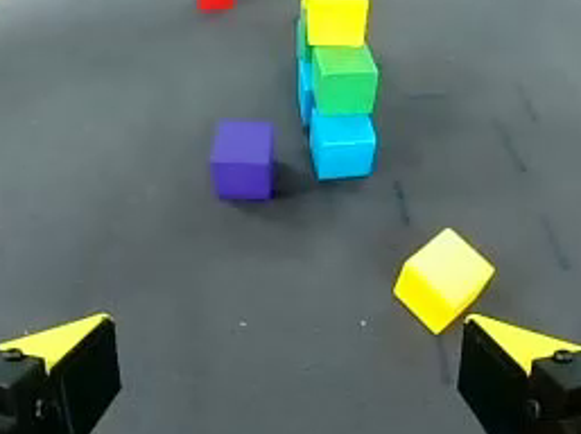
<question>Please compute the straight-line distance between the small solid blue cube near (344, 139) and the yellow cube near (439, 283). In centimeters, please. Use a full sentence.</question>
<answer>The 3D distance between the small solid blue cube near (344, 139) and the yellow cube near (439, 283) comes to 9.4 cm.</answer>
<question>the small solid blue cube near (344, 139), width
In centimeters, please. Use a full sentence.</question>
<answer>The small solid blue cube near (344, 139) is roughly 3.5 cm across.</answer>
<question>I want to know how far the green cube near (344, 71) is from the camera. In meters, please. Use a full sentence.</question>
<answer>The green cube near (344, 71) appears at a camera distance of 0.241 m.</answer>
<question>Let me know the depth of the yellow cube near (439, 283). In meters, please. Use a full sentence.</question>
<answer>From the lens, the yellow cube near (439, 283) is about 0.190 m away.</answer>
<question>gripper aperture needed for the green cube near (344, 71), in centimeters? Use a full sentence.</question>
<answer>The width across the green cube near (344, 71) works out to 3.3 cm.</answer>
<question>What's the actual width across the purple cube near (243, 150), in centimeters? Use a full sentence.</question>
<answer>The physical width of the purple cube near (243, 150) comes out to 3.2 cm.</answer>
